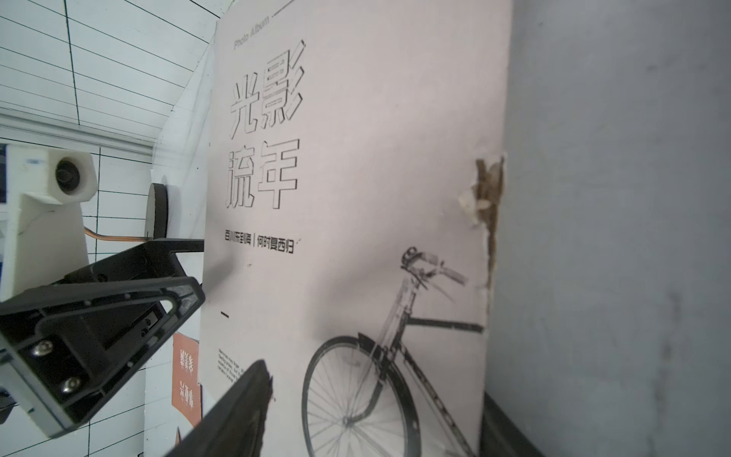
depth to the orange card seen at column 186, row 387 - 37cm
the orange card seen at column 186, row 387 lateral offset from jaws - left by 25cm
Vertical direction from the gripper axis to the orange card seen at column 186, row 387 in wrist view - down
